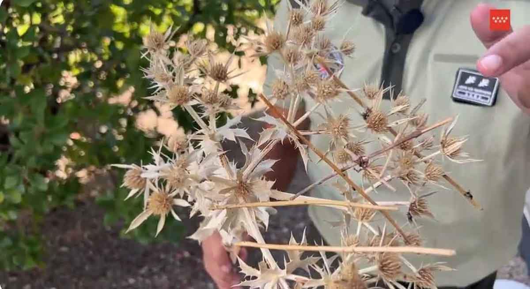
Prompt: Measure the width of the black name badge from the image. Round it. Spell it out.
Response: Six centimetres

Prompt: Distance of the black name badge from the lens? Round it. Spell it out.
Response: One hundred thirty centimetres

Prompt: I'd like the real length of the thin wooden stick at <354, 249>, please. Round it. Spell it out.
Response: Eighteen centimetres

